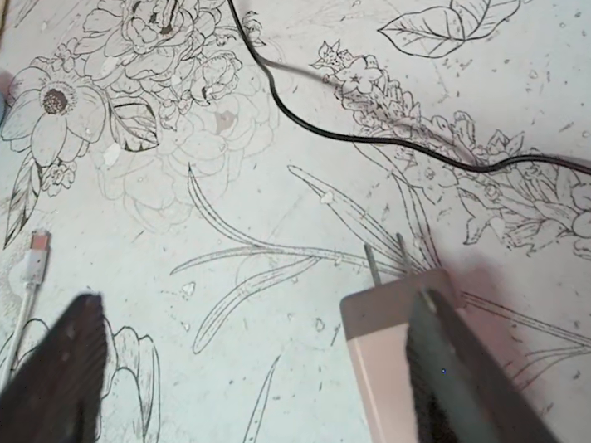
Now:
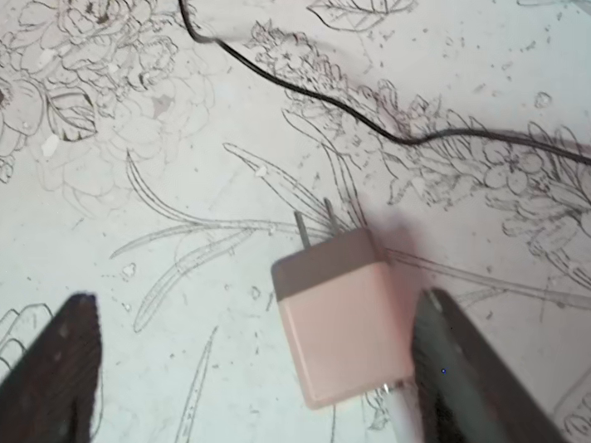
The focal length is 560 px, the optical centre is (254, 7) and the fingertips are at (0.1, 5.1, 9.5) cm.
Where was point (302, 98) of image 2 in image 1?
[371, 124]
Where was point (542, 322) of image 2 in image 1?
out of view
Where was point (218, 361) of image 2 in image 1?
[280, 392]
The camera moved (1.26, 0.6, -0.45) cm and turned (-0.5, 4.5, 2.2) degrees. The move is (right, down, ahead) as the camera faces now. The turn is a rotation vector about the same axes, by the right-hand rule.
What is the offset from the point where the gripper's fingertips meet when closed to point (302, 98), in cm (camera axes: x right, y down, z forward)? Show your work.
In image 1: (371, 124)
Lens distortion: small
Corrected for the turn = (371, 124) rotated by (0.5, -4.5, -2.2) degrees = (330, 114)
Shift in x = 330 - 302 = 28 px
Pixels from centre = 330 - 254 = 76 px
Depth = (focal length × move right - pixels from centre × move ahead) / shift = (560 × 1.26 - 76 × (-0.45)) / 28 = (705.6 - (-34.2)) / 28 = 739.8 / 28 = 26.4 cm
Right of the camera ≈ 2.3 cm
Down from the camera ≈ 4.0 cm
From the fingertips = (right, down, depth) - fingertips = (2.3, 4.0, 26.4) - (0.1, 5.1, 9.5) = (2.2, -1.1, 16.9) cm
Between the fingers? no
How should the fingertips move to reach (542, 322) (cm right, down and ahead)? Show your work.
In image 1: out of view, so can't triangulate
Depth ≈ 18.9 cm
Right of the camera ≈ 9.8 cm
Down from the camera ≈ 9.9 cm
From the fingertips = (right, down, depth) - fingertips = (9.8, 9.9, 18.9) - (0.1, 5.1, 9.5) = (9.7, 4.8, 9.4) cm
Between the fingers? no
